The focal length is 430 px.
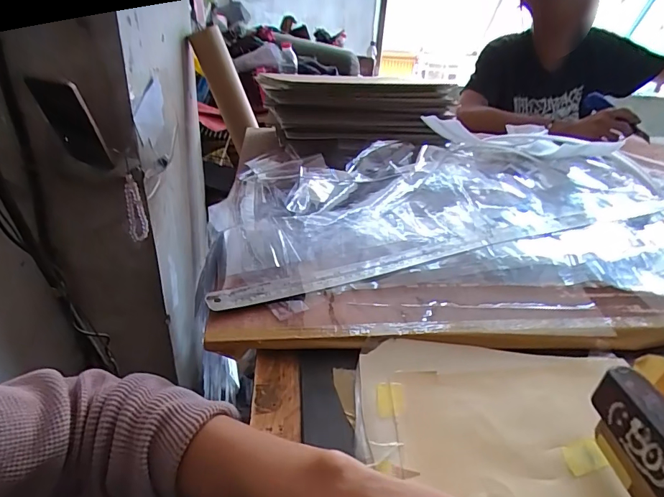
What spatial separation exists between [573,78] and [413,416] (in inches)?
47.14

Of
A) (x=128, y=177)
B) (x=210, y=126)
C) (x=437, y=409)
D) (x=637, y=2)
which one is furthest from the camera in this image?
(x=637, y=2)

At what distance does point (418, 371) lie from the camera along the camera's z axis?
1.109ft

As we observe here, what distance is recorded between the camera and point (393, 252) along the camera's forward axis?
0.454 m

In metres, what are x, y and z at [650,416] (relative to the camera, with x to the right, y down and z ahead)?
(0.178, 0.094, 0.241)

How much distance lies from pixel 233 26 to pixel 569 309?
157.4cm

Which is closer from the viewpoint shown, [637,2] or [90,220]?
[90,220]

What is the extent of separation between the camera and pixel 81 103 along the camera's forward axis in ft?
2.043

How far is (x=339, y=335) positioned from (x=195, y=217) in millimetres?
851

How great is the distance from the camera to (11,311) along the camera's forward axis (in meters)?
0.731

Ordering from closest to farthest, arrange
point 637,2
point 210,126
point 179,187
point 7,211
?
1. point 7,211
2. point 179,187
3. point 210,126
4. point 637,2

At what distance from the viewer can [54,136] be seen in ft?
2.209

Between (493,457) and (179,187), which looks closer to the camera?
(493,457)

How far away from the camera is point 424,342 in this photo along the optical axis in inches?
14.11

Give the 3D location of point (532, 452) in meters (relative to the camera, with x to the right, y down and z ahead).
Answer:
(0.133, 0.135, 0.285)

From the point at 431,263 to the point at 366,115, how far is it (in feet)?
1.361

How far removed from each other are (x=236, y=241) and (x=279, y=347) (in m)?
0.192

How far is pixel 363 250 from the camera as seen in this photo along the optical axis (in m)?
0.457

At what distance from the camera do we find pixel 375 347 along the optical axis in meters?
0.349

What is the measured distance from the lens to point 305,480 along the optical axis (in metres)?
0.212

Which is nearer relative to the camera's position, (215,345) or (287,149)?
(215,345)

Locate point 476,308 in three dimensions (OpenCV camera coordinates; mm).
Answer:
(129, 54, 387)

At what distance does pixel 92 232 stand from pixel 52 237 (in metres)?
0.065
